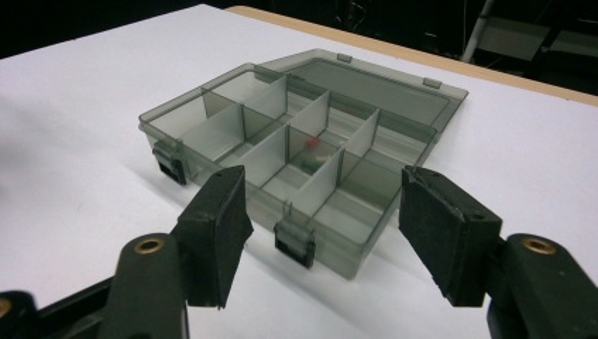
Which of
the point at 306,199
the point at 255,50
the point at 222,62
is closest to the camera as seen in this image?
the point at 306,199

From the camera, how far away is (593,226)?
22.3cm

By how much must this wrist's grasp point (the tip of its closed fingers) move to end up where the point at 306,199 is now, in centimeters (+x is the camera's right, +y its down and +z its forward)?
(-0.4, 1.3, 8.5)

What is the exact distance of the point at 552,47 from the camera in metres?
1.29

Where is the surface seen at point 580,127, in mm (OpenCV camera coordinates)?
(291, -42, 315)

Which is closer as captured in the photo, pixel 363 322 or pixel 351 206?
pixel 363 322

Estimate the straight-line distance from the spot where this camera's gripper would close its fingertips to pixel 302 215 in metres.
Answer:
0.06

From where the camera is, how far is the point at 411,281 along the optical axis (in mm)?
189

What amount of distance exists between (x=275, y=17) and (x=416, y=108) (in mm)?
371

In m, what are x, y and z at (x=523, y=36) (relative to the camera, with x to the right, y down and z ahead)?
(0.973, -0.573, 1.312)

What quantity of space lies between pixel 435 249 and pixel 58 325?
84mm

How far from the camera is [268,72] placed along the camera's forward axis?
30.6cm

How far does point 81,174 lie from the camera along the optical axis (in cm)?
24.9

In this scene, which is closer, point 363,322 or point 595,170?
point 363,322

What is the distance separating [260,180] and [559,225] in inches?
8.80

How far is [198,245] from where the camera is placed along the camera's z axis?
66mm

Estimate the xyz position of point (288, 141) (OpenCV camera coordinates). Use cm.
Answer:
(-0.8, -2.1, 24.5)

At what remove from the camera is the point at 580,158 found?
0.915 feet

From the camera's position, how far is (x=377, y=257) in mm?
201

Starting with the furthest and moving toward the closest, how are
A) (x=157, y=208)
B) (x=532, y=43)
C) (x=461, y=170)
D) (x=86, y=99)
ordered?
(x=532, y=43) → (x=86, y=99) → (x=461, y=170) → (x=157, y=208)

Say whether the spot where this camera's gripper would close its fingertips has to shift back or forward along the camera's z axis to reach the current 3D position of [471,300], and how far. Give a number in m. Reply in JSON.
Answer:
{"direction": "back", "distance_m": 0.039}

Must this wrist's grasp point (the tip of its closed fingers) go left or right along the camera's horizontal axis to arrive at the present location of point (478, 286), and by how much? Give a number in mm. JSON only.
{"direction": "right", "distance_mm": 33}

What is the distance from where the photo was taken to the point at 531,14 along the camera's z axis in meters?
1.29

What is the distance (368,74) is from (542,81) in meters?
0.81

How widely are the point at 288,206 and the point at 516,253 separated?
127 millimetres

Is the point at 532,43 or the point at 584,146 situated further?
the point at 532,43

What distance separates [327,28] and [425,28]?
1393mm
